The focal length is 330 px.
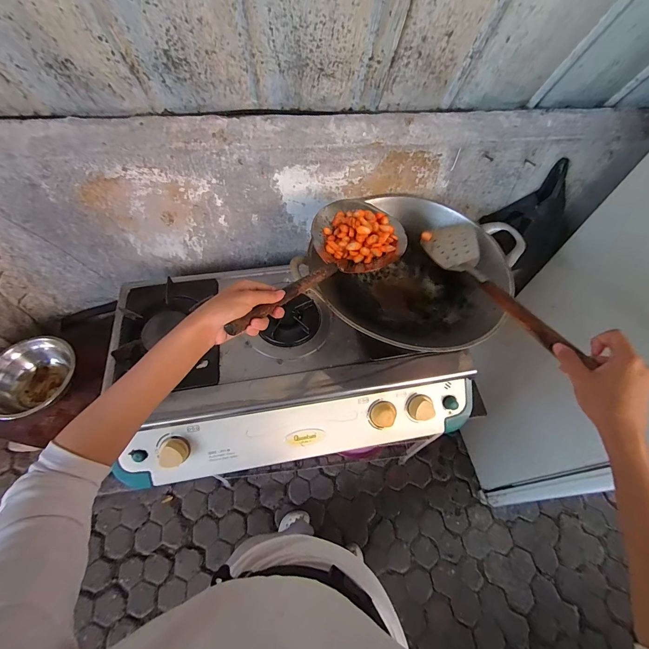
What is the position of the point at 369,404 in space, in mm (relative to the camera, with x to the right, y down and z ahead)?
(91, 162, 657)

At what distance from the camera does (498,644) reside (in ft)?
3.737

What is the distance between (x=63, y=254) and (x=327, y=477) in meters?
1.172

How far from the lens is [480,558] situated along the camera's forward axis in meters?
1.261

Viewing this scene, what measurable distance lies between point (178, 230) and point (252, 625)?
2.295 ft

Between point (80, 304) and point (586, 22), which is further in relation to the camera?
point (80, 304)

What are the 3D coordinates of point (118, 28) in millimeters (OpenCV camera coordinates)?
(-300, -432, 474)

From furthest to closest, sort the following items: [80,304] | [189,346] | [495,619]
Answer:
[495,619], [80,304], [189,346]

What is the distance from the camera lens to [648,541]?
0.930 ft

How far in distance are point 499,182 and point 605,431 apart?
0.624 meters

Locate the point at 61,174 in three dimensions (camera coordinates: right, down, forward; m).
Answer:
(-0.464, -0.264, 0.573)

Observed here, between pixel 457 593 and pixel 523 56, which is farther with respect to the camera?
pixel 457 593

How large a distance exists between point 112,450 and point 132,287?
1.662ft

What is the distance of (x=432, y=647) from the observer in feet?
3.659

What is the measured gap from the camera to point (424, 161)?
2.211ft

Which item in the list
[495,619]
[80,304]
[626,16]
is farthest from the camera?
[495,619]

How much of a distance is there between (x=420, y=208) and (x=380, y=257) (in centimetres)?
20.4

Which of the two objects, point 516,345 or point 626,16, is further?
point 516,345

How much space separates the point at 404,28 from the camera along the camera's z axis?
1.703 ft

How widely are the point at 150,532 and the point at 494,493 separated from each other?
4.321 ft

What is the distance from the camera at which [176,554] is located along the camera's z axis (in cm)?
119.8

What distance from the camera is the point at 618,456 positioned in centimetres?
30.7

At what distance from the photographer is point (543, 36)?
0.559 m
